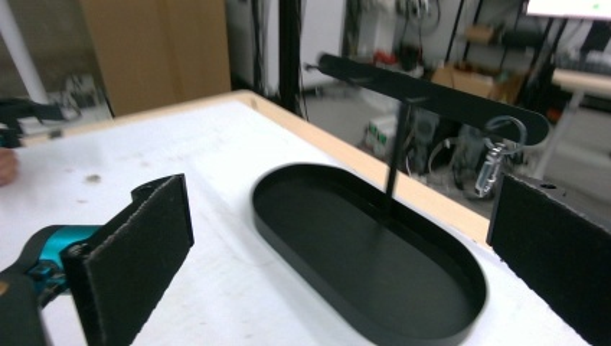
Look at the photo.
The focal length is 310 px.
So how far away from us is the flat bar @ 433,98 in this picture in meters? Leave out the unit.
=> 0.278
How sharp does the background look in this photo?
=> Blurry and out of focus
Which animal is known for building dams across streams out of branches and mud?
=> The beaver is known for building dams.
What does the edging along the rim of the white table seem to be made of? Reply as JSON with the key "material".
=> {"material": "wood"}
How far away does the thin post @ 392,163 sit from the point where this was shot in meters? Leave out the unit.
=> 0.355
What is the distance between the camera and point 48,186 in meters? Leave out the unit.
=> 0.446
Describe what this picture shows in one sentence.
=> A black stand with a tray-like base and a horizontal top bar, with a small metallic item hanging from it, sits on a white table between two dark gripper fingers, with a cluttered room behind.
